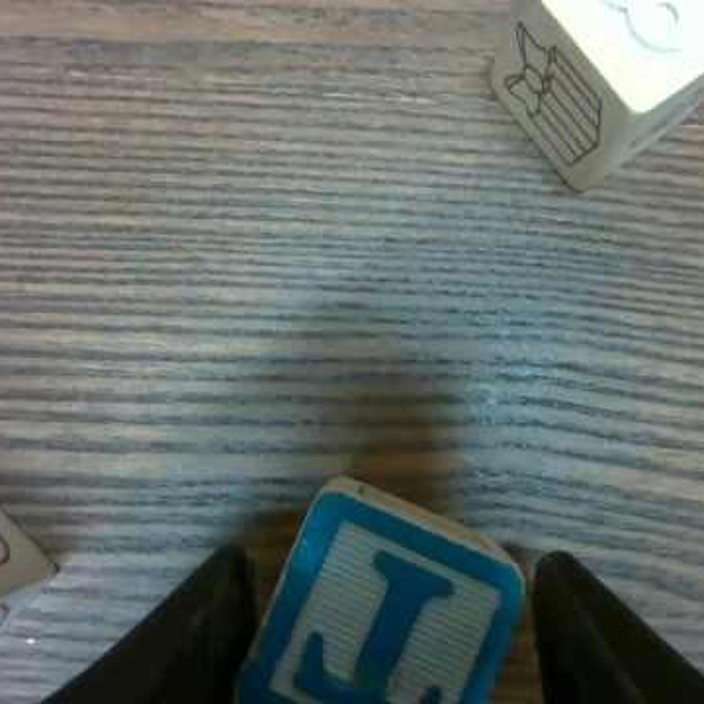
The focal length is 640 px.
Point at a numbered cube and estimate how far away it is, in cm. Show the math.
Position in the image: (388, 624)
Endpoints: (280, 584), (493, 673)
Apparent size = √((493 − 280)² + (673 − 584)²) = 231 px
True size ≈ 3.0 cm
Depth = focal length × true size ÷ apparent size = 640 × 3.0 ÷ 231 = 8.3 cm
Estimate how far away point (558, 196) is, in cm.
11.5
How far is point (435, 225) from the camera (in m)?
0.113
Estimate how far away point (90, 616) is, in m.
0.101
